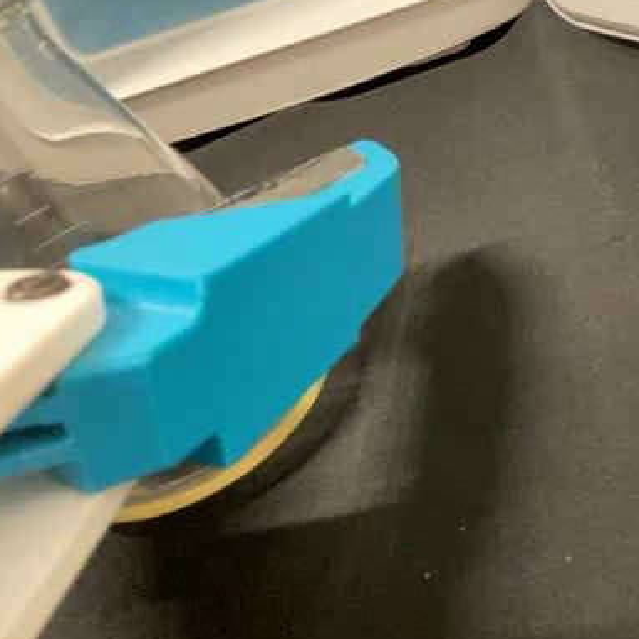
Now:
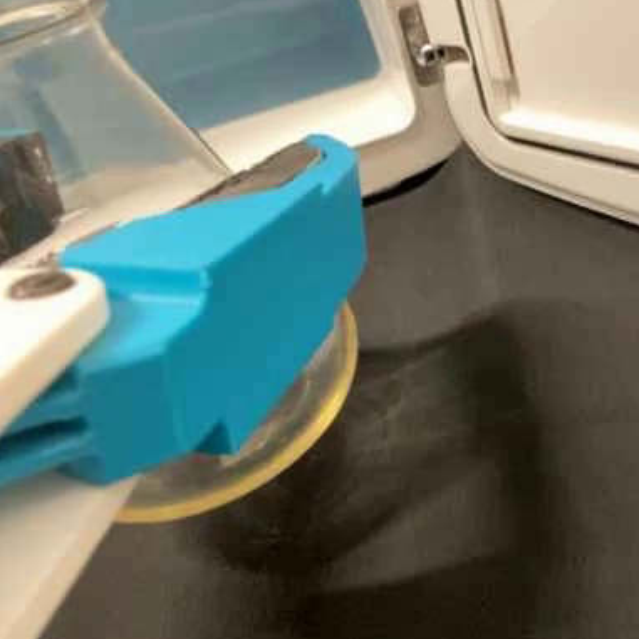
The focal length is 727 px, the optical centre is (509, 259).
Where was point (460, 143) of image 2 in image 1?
out of view
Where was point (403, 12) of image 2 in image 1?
out of view
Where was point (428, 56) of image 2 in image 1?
out of view
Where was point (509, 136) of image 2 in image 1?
out of view
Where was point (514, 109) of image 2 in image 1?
out of view
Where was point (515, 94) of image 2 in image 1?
out of view
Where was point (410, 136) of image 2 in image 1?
out of view
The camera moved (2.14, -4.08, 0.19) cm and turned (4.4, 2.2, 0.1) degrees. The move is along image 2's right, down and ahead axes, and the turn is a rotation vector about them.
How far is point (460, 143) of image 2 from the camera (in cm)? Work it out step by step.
In image 1: out of view, so can't triangulate
Estimated depth ≈ 36.1 cm
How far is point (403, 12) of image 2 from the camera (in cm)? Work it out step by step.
In image 1: out of view, so can't triangulate
Estimated depth ≈ 32.0 cm
